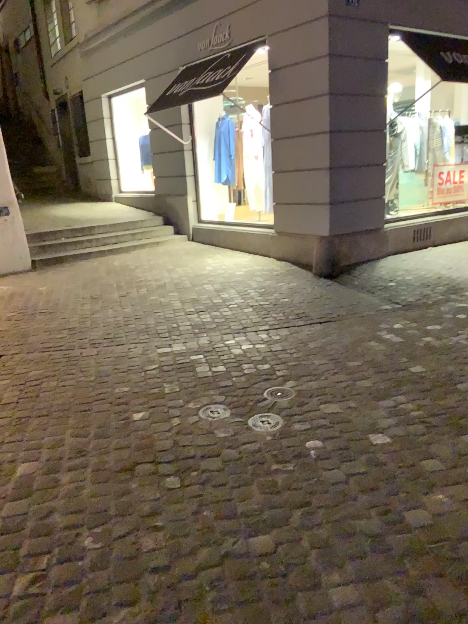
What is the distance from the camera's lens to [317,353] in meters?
3.70

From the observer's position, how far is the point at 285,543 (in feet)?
6.05

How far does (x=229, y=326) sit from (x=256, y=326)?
0.77 ft

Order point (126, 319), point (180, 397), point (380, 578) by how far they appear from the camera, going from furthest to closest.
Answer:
point (126, 319), point (180, 397), point (380, 578)

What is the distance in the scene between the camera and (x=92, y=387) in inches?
129

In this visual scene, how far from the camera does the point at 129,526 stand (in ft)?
6.46

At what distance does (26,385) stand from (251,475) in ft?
6.02

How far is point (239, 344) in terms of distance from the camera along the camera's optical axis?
4012 mm

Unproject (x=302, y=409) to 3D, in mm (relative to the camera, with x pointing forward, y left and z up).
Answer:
(2842, -380, -573)

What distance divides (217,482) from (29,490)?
2.66 feet

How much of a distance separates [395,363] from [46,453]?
7.23 feet

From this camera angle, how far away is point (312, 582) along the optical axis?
1674mm

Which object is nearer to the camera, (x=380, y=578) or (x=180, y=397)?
(x=380, y=578)

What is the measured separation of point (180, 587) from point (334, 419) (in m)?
1.30

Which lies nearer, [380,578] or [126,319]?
[380,578]

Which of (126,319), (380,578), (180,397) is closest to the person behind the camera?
(380,578)

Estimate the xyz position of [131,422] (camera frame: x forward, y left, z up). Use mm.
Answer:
(2787, 546, -627)

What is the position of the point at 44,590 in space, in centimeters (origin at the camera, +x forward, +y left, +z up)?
(169, 62, -93)

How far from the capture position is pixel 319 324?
14.5 feet

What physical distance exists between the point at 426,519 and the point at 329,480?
0.42 m

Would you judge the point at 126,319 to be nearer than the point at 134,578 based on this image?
No

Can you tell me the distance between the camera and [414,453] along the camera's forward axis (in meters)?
2.38

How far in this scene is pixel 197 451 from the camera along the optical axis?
247cm
